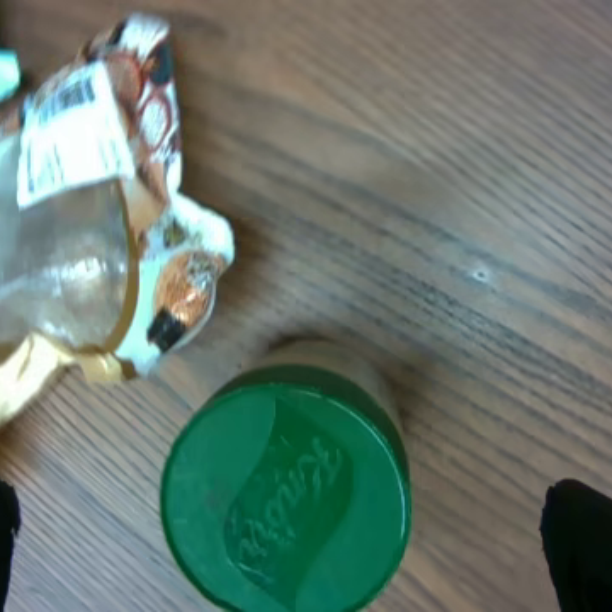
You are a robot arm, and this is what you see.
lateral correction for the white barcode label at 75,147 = 2.9 in left
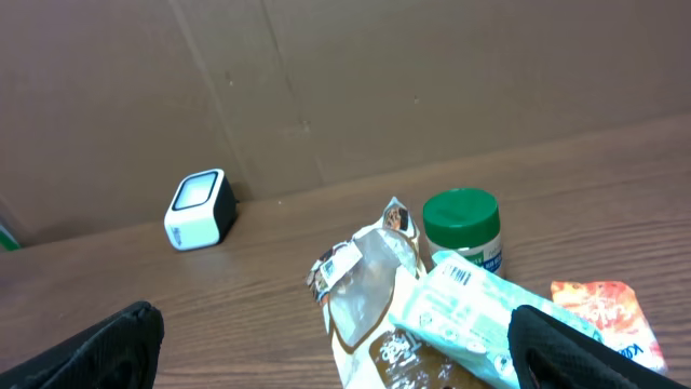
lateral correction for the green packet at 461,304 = 3.3 in right
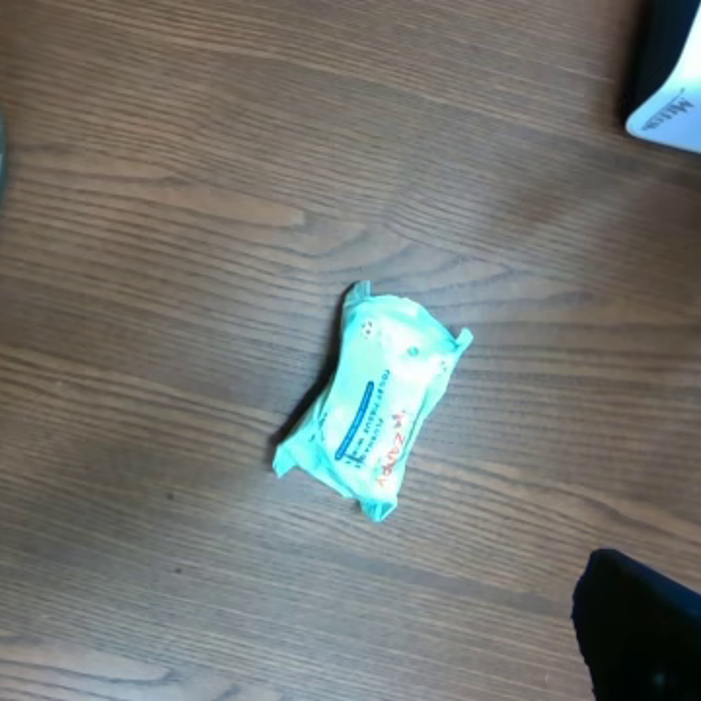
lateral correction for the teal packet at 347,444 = 1.6 in right
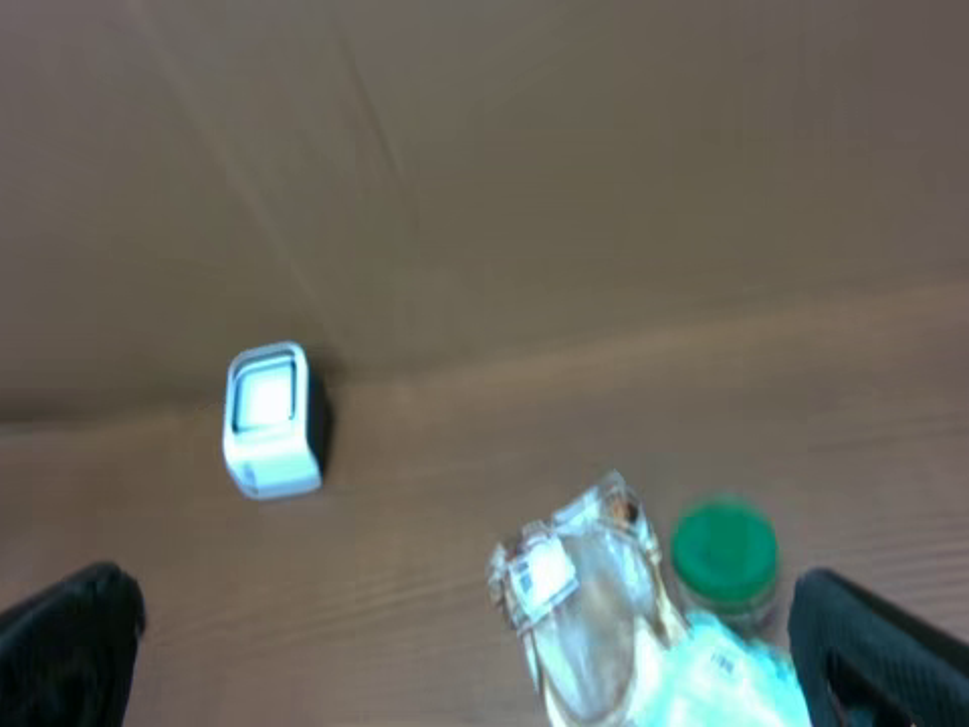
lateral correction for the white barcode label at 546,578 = 1.9 in right
